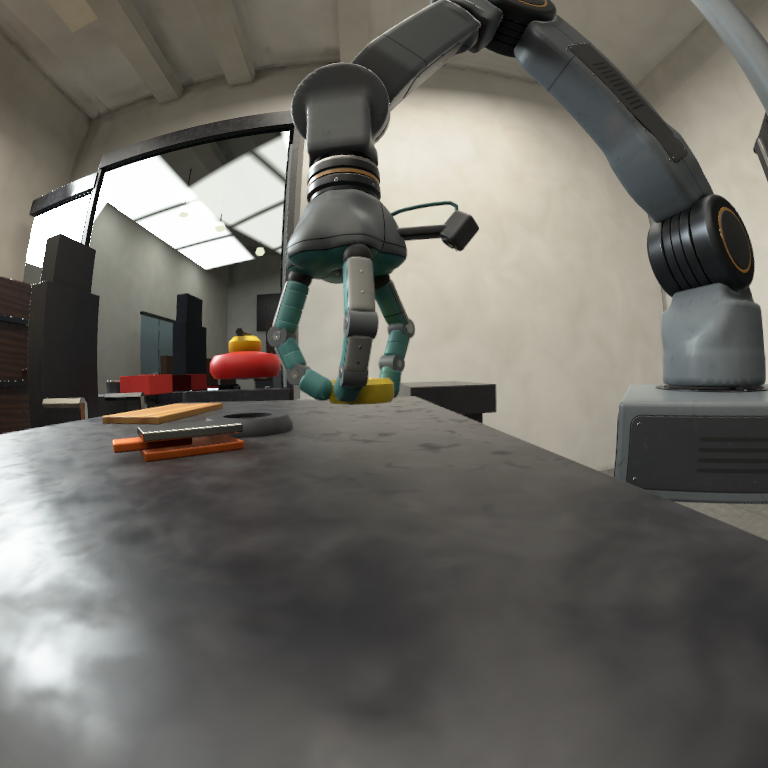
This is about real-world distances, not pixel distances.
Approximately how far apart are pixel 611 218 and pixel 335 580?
3727 mm

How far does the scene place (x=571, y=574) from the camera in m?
0.086

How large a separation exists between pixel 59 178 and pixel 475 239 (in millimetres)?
4185

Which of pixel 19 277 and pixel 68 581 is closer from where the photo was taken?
pixel 68 581

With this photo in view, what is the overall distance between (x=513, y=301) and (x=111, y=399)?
8.920 feet

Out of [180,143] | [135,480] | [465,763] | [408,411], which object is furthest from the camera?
[180,143]

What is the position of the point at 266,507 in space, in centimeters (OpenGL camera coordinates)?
(-5.6, -5.9, -15.6)

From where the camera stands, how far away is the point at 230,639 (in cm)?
6.4

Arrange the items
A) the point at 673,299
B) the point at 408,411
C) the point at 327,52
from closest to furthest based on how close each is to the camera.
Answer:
the point at 673,299
the point at 408,411
the point at 327,52

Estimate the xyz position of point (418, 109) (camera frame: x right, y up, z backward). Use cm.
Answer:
(30.8, 245.2, -248.7)

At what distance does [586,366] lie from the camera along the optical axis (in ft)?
8.662

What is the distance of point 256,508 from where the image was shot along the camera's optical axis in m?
0.154

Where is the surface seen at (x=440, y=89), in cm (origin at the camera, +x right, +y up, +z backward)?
(53.2, 277.5, -249.3)

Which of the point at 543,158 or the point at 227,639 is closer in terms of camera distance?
the point at 227,639

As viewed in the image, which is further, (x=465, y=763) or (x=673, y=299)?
(x=673, y=299)

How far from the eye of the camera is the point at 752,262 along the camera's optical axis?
238mm

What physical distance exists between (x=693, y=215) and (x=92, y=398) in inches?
79.59

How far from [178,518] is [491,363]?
103.11 inches

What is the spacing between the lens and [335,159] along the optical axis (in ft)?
0.745

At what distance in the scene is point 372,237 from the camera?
0.221 m

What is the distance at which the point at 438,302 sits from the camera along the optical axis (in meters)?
2.544

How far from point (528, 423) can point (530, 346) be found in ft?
1.986

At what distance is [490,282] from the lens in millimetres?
2566
